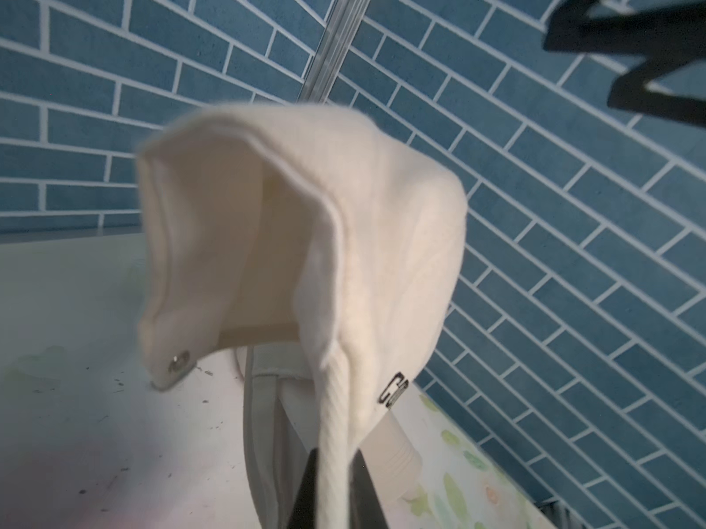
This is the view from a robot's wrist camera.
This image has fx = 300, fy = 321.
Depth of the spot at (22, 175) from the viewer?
11.8 inches
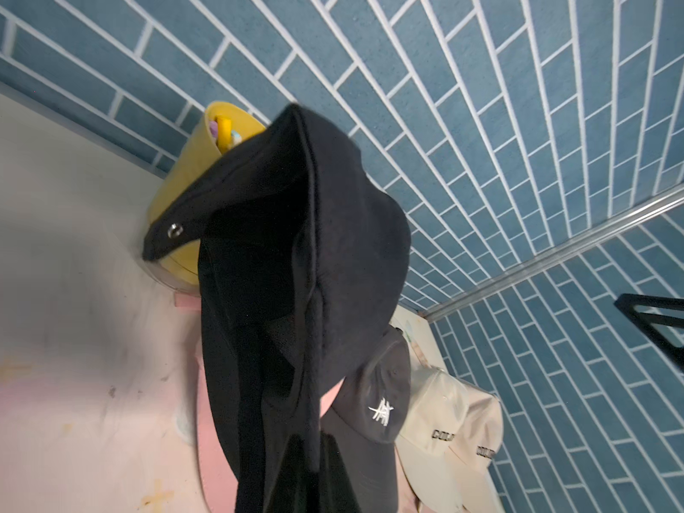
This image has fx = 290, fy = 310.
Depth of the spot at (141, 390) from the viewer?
8.7 inches
